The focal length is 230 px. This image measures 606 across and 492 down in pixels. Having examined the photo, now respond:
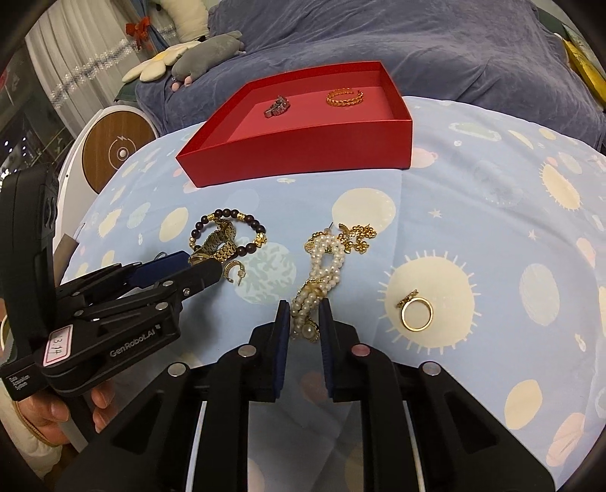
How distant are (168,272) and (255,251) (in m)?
0.077

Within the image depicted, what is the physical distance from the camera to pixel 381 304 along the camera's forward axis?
0.436 feet

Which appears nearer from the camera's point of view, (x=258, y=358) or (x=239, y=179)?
(x=258, y=358)

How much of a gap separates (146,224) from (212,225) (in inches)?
4.84

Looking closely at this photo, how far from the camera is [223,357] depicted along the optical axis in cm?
7.2

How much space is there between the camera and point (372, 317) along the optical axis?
0.426 feet

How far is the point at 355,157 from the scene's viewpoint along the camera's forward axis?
19.0 centimetres

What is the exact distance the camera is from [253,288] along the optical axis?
0.529 ft

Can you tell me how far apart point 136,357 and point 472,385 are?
0.173 m

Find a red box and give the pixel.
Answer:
(303,151)

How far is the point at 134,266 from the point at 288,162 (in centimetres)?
16.3

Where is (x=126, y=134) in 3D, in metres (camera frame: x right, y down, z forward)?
(-0.850, -0.533, 0.782)

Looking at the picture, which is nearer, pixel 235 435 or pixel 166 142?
pixel 235 435

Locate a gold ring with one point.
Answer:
(416,310)

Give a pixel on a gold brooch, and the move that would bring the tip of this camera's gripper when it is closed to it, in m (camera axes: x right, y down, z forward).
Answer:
(358, 234), offset (0.039, -0.044, 0.035)

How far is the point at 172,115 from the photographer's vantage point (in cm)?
88.8

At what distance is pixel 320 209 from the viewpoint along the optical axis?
7.35 inches

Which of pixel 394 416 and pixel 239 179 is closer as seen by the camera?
pixel 394 416

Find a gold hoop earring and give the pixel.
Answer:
[235,271]

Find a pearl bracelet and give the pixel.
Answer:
(321,276)

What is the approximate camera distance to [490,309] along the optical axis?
4.25 inches

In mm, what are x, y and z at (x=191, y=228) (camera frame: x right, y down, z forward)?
(-112, -17, 216)
